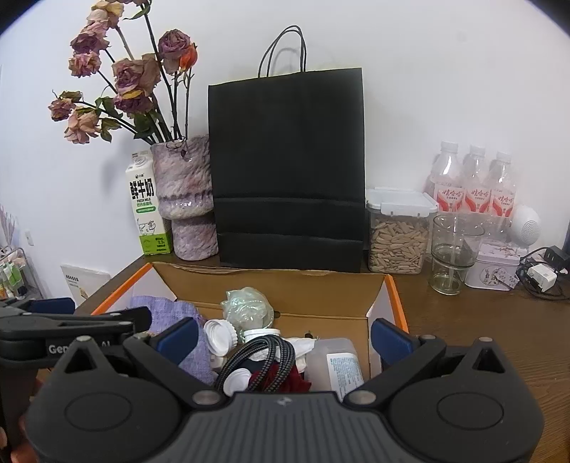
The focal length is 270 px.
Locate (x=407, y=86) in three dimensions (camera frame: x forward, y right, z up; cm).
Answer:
(36.9, 22.1, 31.0)

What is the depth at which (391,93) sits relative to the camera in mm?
386

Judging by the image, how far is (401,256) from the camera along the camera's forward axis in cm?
41.3

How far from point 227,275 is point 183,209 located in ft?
0.638

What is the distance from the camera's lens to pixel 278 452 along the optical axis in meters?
0.039

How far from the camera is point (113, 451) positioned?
31 millimetres

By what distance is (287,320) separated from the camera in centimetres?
34.2

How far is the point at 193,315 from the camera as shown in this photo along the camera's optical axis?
0.295 m

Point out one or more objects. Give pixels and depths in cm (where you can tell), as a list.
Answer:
- seed jar [399, 232]: 39.3 cm
- braided cable [264, 356]
- clear bottle [337, 363]
- glass [450, 253]

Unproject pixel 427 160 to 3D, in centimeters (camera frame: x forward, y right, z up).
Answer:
(42.5, 26.8, 18.4)

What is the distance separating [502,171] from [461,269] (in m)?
0.227

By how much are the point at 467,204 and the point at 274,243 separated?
36.0 cm

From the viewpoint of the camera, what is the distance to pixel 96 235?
2.463ft

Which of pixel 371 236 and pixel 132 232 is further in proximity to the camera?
pixel 132 232

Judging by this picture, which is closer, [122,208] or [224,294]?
[224,294]

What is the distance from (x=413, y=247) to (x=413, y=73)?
1.054ft

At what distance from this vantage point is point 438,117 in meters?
0.379

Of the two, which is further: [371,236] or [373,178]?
[373,178]
